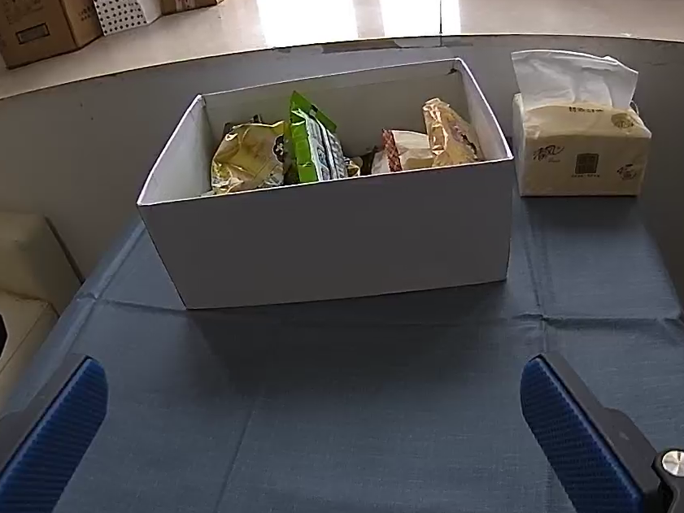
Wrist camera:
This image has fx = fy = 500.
When the white cardboard box at (343,239) and the upright green pouch at (311,137) are compared by distance to the camera, the closer is the white cardboard box.
Of the golden bag at (449,133) and the yellow bag at (250,154), the one in front from the camera's view is the golden bag.
Measured in 3D, the distance from the golden bag at (449,133) to the upright green pouch at (311,137) is 5 inches.
The width across the white cardboard box at (343,239) works out to 11 inches.
